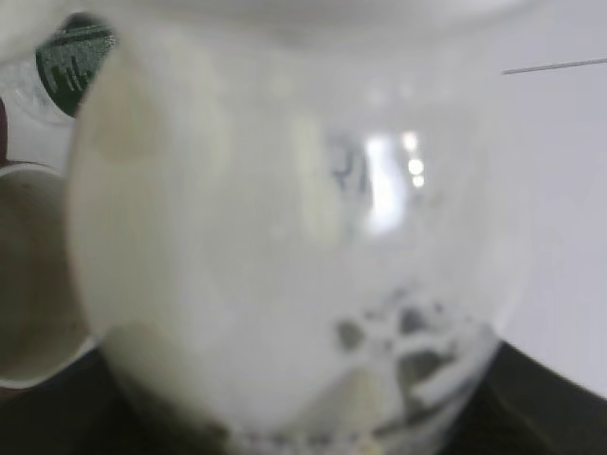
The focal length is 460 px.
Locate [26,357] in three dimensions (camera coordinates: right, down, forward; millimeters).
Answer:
(-100, 53, 169)

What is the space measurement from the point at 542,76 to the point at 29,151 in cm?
34.0

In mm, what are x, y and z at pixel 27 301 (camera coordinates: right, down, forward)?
(-114, 38, 192)

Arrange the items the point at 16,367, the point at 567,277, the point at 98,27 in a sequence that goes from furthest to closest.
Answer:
the point at 567,277, the point at 98,27, the point at 16,367

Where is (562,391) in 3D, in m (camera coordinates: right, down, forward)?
(0.038, 0.026, 0.069)

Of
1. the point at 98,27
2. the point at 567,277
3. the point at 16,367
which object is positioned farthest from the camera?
the point at 567,277

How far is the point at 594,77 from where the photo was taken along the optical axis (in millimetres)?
332

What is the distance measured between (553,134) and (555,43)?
68 mm

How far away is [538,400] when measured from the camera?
0.068 m

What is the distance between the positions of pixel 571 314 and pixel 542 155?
0.371 ft

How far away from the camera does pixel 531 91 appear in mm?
341

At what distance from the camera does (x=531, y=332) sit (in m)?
0.329

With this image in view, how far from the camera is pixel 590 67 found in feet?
1.091

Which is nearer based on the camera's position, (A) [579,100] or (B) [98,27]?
(B) [98,27]

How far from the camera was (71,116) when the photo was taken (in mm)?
265

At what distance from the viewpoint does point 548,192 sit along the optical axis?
1.096 ft

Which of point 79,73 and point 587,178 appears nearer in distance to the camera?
point 79,73

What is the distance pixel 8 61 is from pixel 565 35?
361mm

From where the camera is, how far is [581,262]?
12.97 inches

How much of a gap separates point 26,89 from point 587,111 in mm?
359

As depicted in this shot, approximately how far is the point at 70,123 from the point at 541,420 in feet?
0.921

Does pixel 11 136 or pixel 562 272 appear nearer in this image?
pixel 11 136

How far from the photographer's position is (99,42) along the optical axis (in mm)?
236
